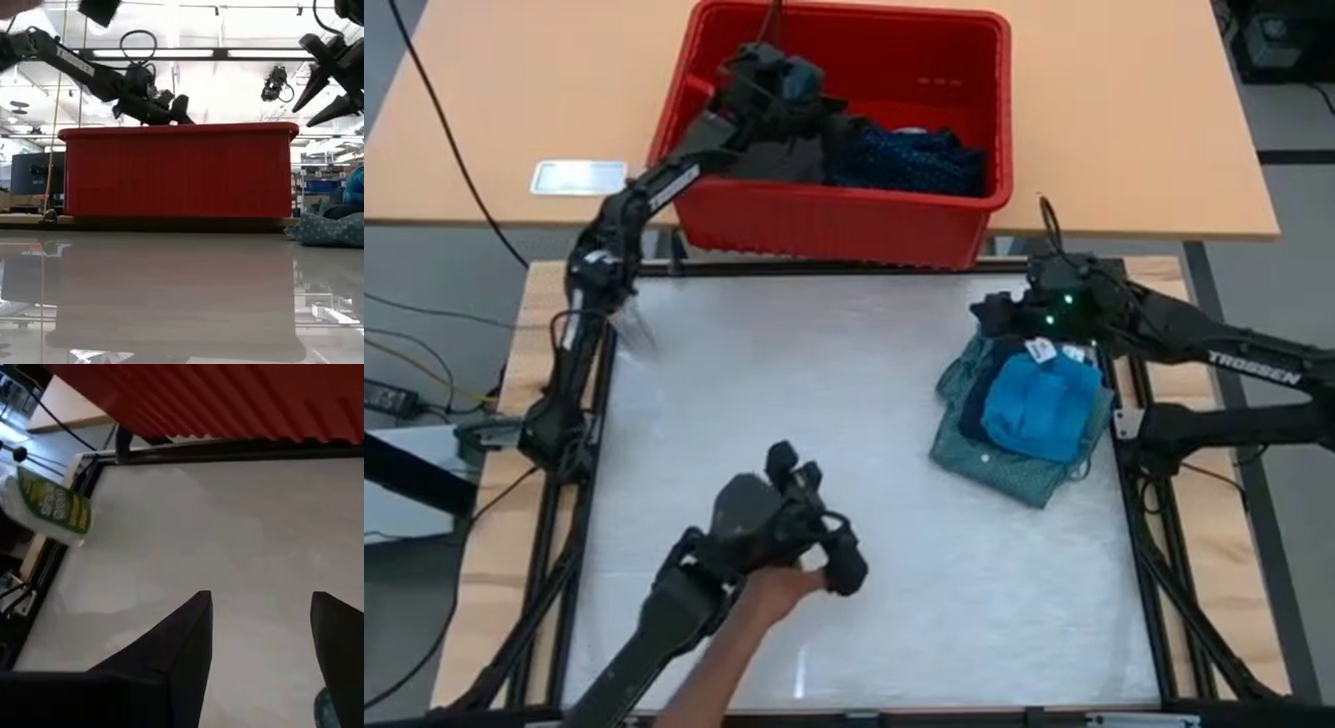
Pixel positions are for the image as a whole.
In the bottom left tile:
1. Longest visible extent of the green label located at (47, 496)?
0.12 m
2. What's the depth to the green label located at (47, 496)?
0.51 m
